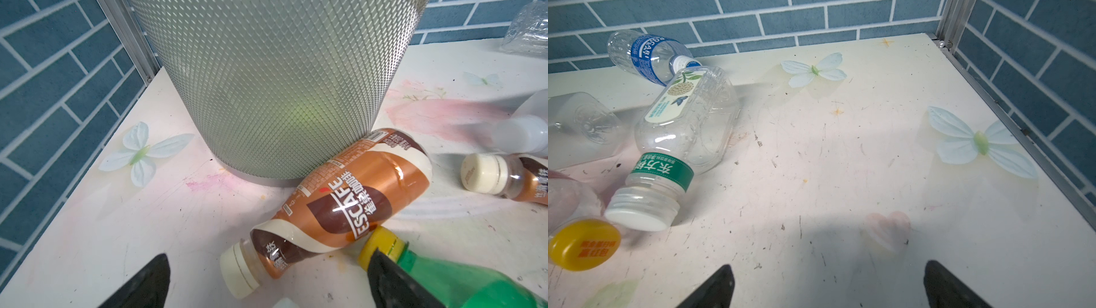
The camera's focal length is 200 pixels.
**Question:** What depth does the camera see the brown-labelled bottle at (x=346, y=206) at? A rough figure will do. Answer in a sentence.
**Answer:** The depth is 0.13 m.

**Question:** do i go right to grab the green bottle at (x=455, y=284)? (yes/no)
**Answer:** Yes

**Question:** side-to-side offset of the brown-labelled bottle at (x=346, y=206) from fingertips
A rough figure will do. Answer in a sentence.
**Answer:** I'd say 0.05 m right.

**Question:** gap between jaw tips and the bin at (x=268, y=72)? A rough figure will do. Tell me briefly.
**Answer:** Estimated at 0.09 m.

